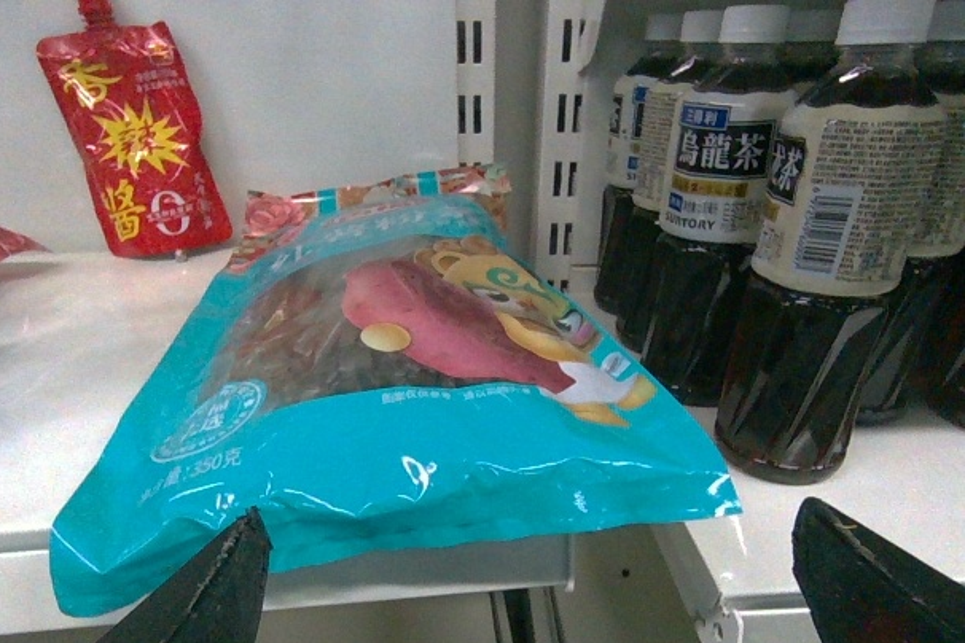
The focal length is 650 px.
How far away does the big teal snack bag sit from the point where this was shot?
20.3 cm
Exercise: find the lateral displacement from the fingertips to the big teal snack bag.
2.8 cm to the left
